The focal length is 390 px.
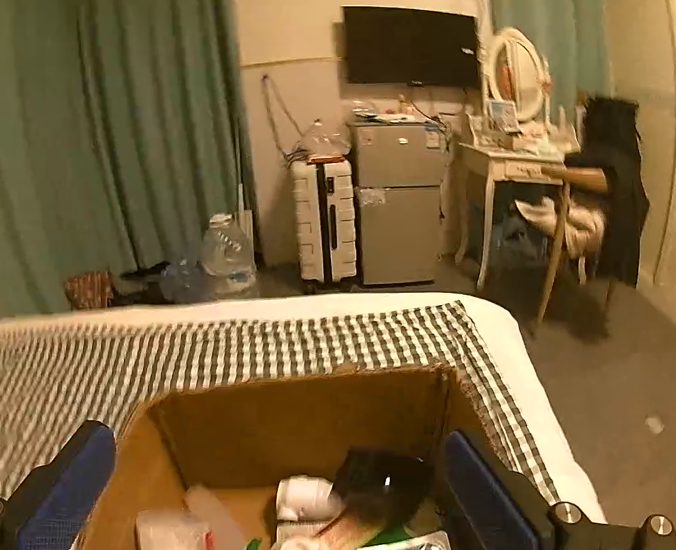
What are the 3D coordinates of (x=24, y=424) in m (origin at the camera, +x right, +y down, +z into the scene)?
(-0.448, 0.210, 0.406)

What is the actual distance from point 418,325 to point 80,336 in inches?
22.69

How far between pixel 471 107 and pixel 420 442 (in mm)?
2041

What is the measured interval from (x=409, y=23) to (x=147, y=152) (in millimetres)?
1616

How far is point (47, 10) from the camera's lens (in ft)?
4.183

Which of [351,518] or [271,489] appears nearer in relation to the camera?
[351,518]

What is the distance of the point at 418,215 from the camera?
1.862 m

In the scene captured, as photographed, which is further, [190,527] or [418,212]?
[418,212]

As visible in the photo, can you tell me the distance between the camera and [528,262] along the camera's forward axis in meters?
1.502

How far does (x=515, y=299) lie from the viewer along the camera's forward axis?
1807mm

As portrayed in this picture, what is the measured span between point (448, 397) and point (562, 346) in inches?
59.04

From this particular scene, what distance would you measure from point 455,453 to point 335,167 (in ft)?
5.559

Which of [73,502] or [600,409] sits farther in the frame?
[600,409]

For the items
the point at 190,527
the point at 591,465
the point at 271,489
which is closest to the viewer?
the point at 190,527

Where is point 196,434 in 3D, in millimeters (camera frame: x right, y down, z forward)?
(-128, 146, 325)

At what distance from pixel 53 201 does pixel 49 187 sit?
7.3cm

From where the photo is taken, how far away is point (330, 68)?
1890mm

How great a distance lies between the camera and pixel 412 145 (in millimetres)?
1732

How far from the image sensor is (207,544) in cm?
24.6

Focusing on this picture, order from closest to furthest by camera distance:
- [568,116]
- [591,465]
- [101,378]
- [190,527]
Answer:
[190,527] < [101,378] < [591,465] < [568,116]

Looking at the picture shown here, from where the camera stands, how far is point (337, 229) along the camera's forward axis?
183.7cm

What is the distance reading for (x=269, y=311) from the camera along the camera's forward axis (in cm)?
63.6

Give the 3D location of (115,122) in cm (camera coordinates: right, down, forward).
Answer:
(-124.2, -92.0, 189.7)
